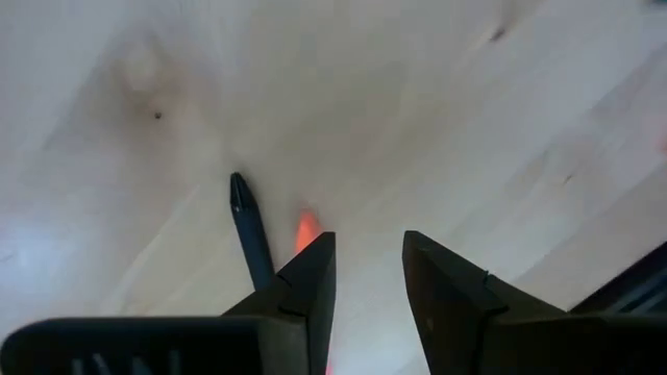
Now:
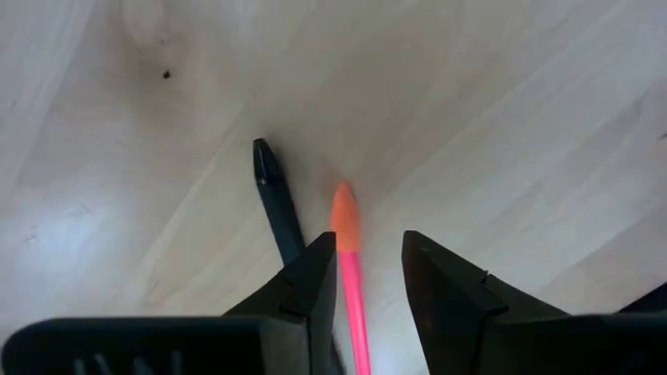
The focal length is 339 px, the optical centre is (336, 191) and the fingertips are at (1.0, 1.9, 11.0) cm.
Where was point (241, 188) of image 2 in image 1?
[216, 215]
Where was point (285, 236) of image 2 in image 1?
[254, 258]
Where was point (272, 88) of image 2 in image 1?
[249, 131]
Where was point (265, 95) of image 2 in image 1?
[242, 136]
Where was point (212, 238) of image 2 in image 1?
[187, 259]
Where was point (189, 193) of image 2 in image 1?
[169, 218]
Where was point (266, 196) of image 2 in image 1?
[239, 220]
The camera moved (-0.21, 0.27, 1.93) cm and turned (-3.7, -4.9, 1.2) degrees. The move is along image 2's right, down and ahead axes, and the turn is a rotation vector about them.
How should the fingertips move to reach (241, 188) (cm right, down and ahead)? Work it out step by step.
Match in image 1: (216, 215)
Lens distortion: small
Corrected for the turn = (216, 215) rotated by (3.7, 4.9, -1.2) degrees = (248, 195)
Parallax in x = 248 - 241 = 7 px, too small to triangulate
Estimated depth ≈ 12.1 cm
Right of the camera = (x - centre x) * depth / focal length = (241 - 336) * 12.1 / 339 = -3.4 cm
Down from the camera = (y - centre y) * depth / focal length = (188 - 191) * 12.1 / 339 = -0.1 cm
Offset = (right, down, depth) - fingertips = (-3.4, -0.1, 12.1) - (1.0, 1.9, 11.0) = (-4.4, -2.0, 1.1) cm
If I closed now, would that point be between the fingertips? no
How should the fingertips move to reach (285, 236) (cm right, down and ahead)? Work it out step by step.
Match in image 1: (254, 258)
Lens distortion: small
Corrected for the turn = (254, 258) rotated by (3.7, 4.9, -1.2) degrees = (286, 236)
Parallax in x = 286 - 285 = 1 px, too small to triangulate
Estimated depth ≈ 12.4 cm
Right of the camera = (x - centre x) * depth / focal length = (285 - 336) * 12.4 / 339 = -1.9 cm
Down from the camera = (y - centre y) * depth / focal length = (236 - 191) * 12.4 / 339 = 1.6 cm
Offset = (right, down, depth) - fingertips = (-1.9, 1.6, 12.4) - (1.0, 1.9, 11.0) = (-2.9, -0.3, 1.4) cm
If I closed now, would that point be between the fingertips? maybe
